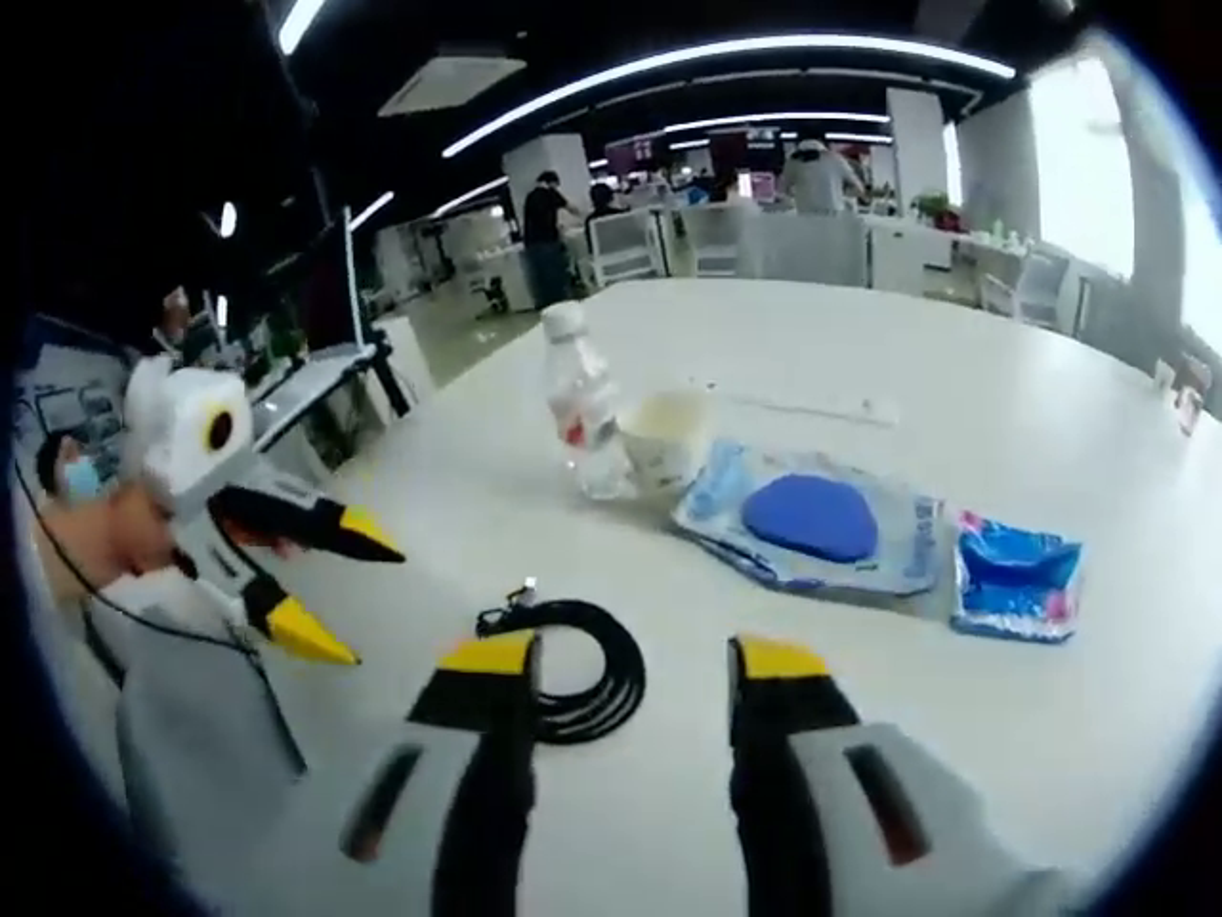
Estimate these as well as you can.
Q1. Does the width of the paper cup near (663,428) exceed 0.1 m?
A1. No.

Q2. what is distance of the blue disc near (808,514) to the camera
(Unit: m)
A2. Approx. 0.288 m.

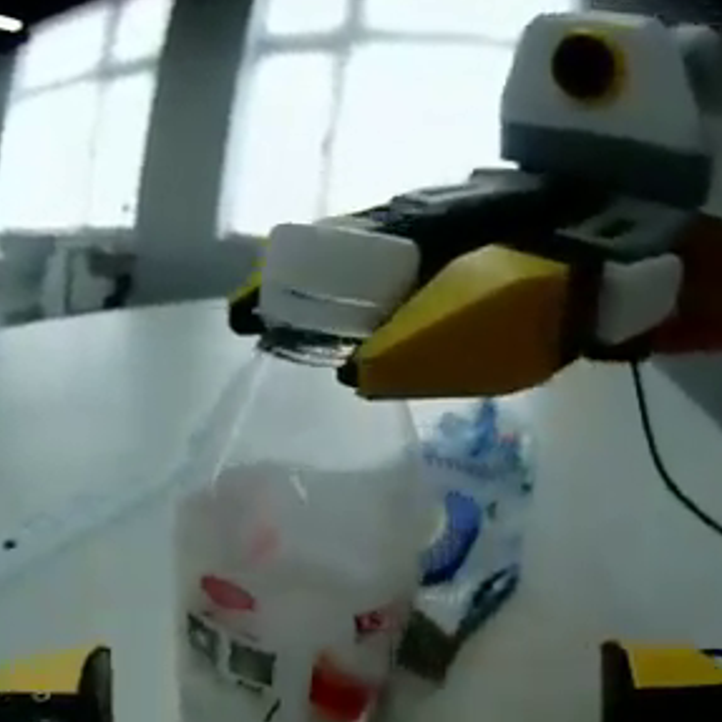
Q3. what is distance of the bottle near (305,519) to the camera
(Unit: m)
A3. Approx. 0.103 m.

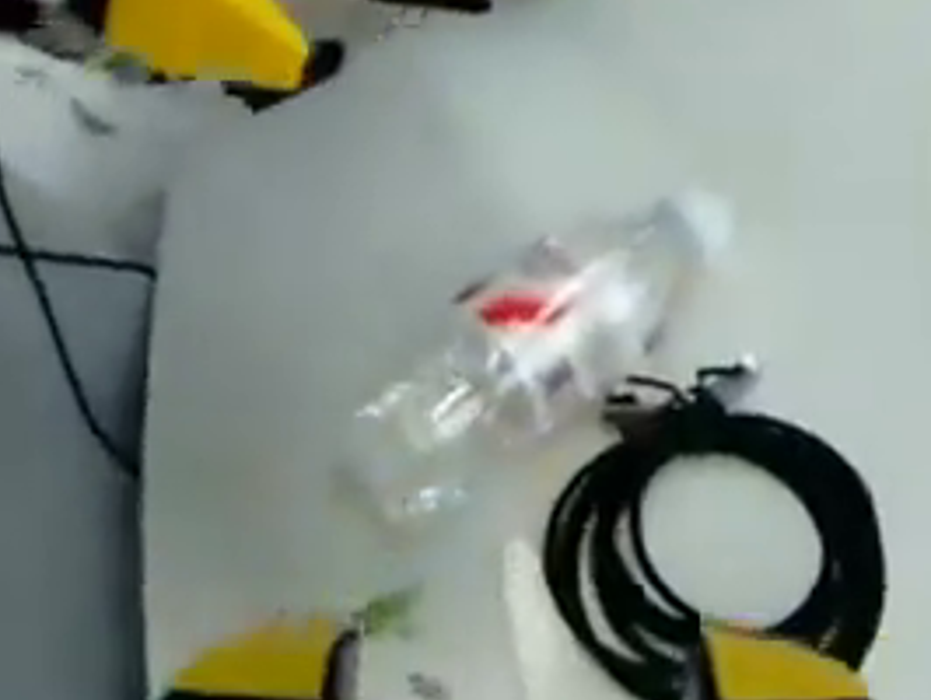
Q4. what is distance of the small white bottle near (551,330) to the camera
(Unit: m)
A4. Approx. 0.245 m.

